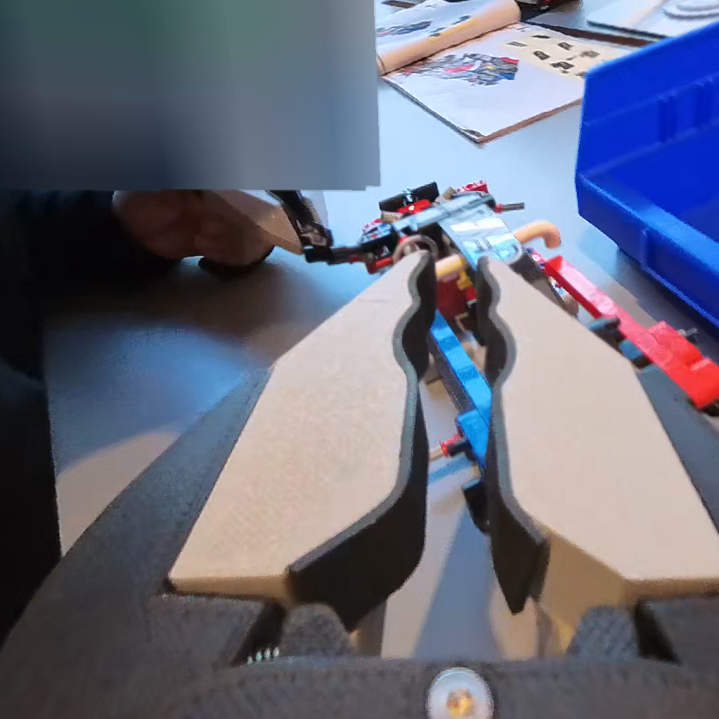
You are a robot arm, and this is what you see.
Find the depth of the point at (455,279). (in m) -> 0.251 meters
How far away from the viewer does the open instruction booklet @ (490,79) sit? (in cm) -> 54.0 centimeters
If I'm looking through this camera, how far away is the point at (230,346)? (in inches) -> 14.2 inches
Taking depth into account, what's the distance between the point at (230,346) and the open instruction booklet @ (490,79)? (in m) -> 0.390 meters
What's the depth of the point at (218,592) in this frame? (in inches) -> 2.7 inches
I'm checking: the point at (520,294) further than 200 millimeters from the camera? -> no
